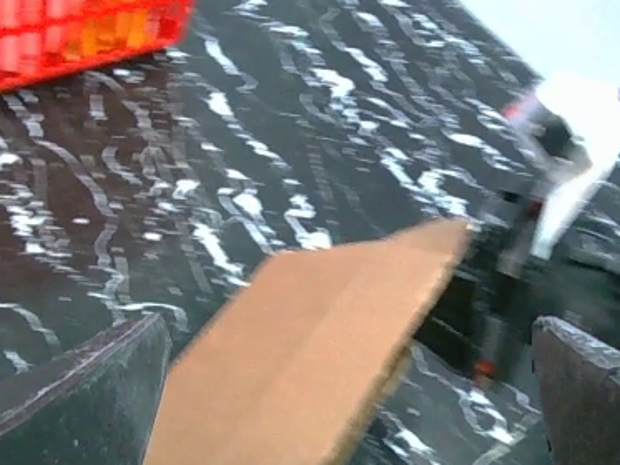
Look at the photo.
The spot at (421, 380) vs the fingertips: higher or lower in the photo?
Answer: lower
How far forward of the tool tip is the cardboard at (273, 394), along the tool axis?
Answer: approximately 5.2 cm
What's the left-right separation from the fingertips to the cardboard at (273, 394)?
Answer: left by 3.4 cm
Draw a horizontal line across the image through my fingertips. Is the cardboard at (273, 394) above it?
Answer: no
